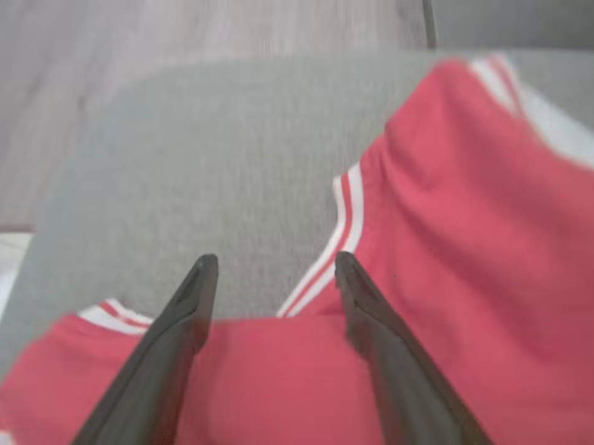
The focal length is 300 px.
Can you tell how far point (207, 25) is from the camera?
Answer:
78.2 centimetres
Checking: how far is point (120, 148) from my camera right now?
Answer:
18.0 centimetres
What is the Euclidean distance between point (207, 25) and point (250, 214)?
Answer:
84.7 centimetres
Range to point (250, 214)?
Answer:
14.1 centimetres
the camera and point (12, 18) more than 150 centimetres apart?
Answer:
No
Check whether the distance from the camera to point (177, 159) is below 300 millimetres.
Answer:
Yes
